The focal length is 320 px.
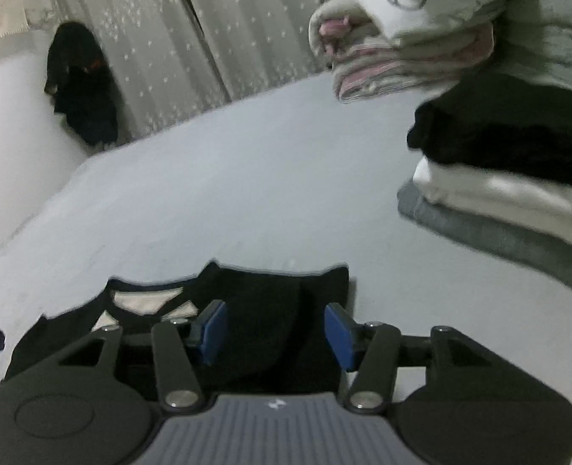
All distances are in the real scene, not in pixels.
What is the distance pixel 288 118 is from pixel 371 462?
0.776 m

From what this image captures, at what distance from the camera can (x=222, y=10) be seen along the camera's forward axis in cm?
176.5

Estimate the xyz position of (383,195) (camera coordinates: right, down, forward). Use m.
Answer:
(0.110, -0.041, 0.344)

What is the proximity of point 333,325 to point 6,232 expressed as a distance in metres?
2.126

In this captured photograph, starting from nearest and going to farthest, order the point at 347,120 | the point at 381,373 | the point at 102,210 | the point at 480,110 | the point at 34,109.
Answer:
1. the point at 381,373
2. the point at 480,110
3. the point at 347,120
4. the point at 102,210
5. the point at 34,109

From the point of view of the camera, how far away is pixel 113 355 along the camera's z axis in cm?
6.9

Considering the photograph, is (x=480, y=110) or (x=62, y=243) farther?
(x=62, y=243)

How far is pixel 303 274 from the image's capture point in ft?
0.920

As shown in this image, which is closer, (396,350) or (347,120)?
(396,350)

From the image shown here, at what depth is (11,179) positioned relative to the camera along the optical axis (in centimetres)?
144.0

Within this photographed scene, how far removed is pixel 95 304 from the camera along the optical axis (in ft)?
1.116

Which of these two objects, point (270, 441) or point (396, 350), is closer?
point (270, 441)

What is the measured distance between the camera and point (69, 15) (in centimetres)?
166.1

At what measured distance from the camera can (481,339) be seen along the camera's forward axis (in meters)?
0.171

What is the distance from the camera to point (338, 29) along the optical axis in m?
0.655

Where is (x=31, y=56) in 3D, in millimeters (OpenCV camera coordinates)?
(-1983, -1403, 1577)

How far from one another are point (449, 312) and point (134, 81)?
8.413 feet

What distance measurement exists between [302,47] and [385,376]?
89.10 inches

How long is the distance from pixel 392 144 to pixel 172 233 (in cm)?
35.3

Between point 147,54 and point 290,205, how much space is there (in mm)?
2266

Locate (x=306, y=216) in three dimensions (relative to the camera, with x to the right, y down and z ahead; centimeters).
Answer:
(2.4, -1.8, 36.0)

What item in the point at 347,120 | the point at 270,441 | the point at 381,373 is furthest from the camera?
the point at 347,120

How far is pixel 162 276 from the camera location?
35.7cm
